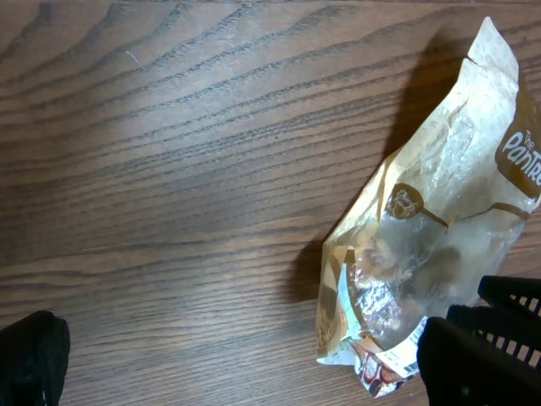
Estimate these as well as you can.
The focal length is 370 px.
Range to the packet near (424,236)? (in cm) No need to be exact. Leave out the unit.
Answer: 23
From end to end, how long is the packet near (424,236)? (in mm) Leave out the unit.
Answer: 193
